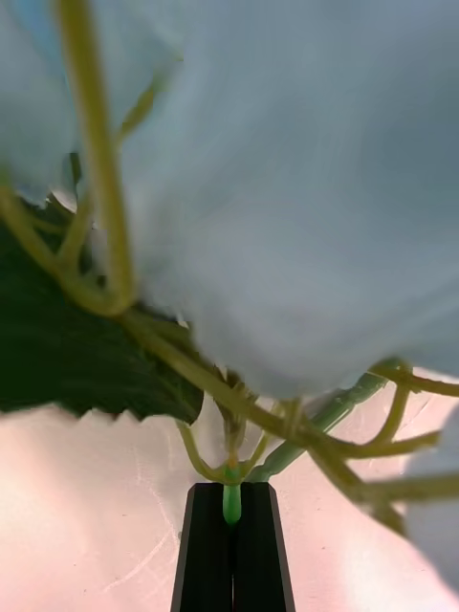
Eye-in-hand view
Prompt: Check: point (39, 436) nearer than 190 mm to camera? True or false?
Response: True

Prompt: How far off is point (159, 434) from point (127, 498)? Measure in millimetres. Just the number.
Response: 26

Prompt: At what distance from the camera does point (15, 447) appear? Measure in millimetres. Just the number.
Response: 119

